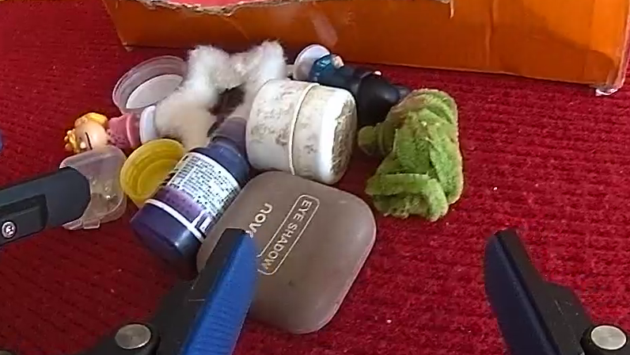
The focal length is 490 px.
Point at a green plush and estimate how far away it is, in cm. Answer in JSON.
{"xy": [416, 179], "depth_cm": 15.1}
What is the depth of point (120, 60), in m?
0.264
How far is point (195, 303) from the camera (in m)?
0.084
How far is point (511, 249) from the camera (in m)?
0.102
